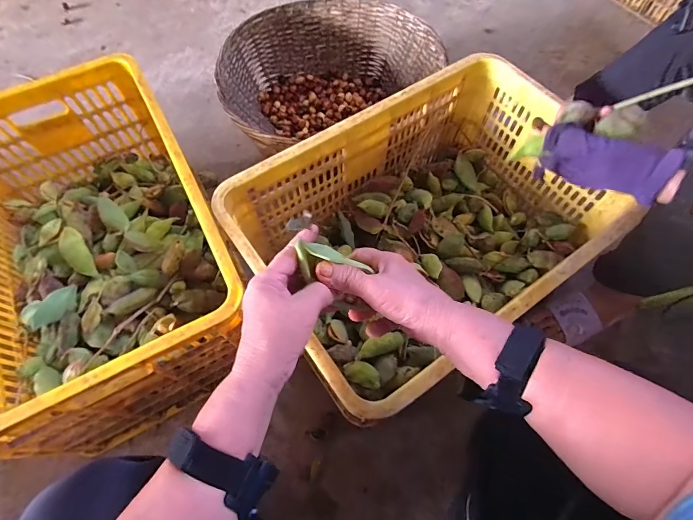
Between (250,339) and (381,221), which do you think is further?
(381,221)

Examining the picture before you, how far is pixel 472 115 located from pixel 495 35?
58.5 cm

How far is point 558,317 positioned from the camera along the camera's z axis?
29.19 inches

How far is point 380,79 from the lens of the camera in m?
1.049

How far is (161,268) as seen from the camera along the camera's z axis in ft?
2.105

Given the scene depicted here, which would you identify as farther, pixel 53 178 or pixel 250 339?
pixel 53 178

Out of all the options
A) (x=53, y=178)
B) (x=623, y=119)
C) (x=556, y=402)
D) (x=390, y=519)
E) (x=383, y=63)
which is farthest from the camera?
(x=383, y=63)

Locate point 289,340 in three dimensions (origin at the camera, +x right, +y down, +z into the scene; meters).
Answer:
(-0.046, 0.065, 0.297)

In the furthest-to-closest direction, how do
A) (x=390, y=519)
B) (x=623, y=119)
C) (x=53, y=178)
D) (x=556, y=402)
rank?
1. (x=53, y=178)
2. (x=390, y=519)
3. (x=623, y=119)
4. (x=556, y=402)

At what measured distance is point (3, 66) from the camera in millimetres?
1169

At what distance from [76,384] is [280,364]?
0.311 metres

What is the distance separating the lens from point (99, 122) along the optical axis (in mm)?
773

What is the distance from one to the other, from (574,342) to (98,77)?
1.054m

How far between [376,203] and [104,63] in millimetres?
575

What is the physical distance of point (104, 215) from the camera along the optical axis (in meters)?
0.659

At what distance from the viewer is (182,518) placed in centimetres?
24.6

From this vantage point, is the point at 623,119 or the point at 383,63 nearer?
the point at 623,119

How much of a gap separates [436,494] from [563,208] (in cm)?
59.1

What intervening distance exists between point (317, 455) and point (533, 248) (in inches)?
22.26

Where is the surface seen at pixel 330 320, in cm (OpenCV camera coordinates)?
(-2.9, 11.5, 69.5)

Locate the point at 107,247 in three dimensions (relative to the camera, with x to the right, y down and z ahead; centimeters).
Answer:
(-42.4, -2.2, 65.6)

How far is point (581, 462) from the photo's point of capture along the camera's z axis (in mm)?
272

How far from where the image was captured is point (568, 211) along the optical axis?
731 millimetres
